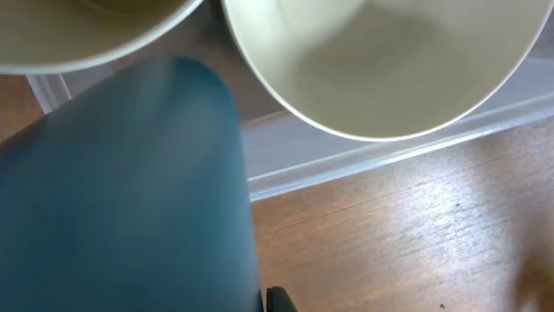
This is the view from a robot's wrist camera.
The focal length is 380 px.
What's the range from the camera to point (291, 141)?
About 29.4 cm.

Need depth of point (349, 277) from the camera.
About 34.8 cm.

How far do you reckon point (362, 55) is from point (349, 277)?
About 20.1 cm.

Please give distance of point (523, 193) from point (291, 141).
About 22.9 cm.

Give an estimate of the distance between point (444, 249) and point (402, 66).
About 19.7 cm.

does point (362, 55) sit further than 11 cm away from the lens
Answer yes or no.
Yes.

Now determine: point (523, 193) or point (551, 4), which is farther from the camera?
Point (523, 193).

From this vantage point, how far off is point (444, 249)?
About 35.7 cm.

